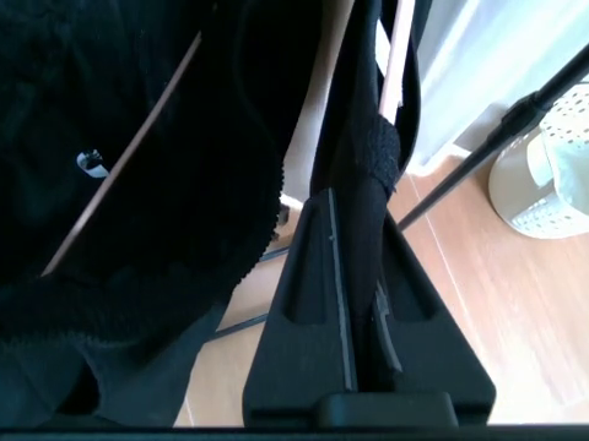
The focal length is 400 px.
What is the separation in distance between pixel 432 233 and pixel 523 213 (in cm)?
25.5

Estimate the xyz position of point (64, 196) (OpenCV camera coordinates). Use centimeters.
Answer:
(-11.0, -1.2, 19.6)

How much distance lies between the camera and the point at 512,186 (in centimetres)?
106.5

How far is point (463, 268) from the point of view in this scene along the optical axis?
1.16 m

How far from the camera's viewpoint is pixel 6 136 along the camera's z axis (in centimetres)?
16.2

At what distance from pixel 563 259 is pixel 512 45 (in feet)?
2.58

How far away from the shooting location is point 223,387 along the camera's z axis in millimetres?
1089

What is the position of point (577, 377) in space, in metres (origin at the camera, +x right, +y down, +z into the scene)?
(0.803, 0.448, 1.075)

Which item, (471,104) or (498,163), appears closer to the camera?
(471,104)

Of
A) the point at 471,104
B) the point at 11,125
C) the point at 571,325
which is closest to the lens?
the point at 11,125

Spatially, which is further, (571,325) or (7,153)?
(571,325)

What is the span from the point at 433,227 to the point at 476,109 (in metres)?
0.41

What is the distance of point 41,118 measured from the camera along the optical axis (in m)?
0.17

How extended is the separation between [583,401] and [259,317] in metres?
0.94

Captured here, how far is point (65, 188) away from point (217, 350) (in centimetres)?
100.2

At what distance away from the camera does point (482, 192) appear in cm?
122.5

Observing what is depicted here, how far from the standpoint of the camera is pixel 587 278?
114.4 centimetres

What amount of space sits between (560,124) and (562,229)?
0.33 m

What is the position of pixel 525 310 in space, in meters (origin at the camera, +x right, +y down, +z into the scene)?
(0.680, 0.265, 1.124)

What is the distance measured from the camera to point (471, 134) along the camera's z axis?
3.598ft

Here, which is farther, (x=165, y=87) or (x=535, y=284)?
(x=535, y=284)

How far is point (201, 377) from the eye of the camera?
3.604 ft

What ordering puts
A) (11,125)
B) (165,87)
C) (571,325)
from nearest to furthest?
(11,125)
(165,87)
(571,325)
